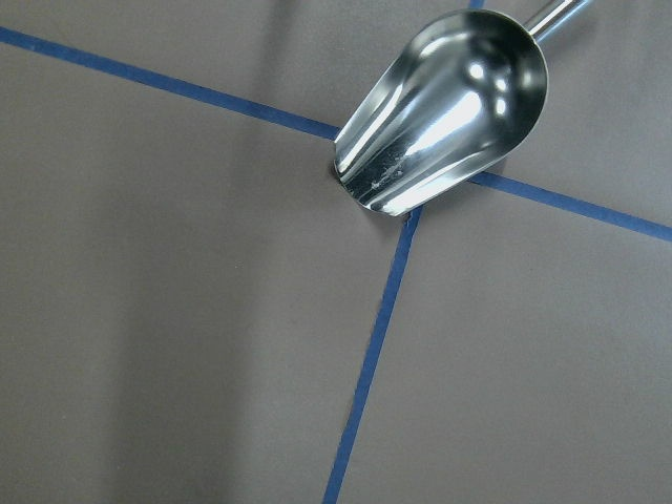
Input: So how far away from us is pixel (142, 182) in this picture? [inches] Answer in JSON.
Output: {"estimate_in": 13.4}
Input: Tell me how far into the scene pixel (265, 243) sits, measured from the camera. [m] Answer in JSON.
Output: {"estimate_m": 0.347}
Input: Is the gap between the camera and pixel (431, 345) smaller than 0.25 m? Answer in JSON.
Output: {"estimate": false}
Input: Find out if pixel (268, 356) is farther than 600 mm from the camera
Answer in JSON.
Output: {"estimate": false}
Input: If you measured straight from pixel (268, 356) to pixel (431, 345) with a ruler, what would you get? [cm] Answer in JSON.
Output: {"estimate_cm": 11.9}
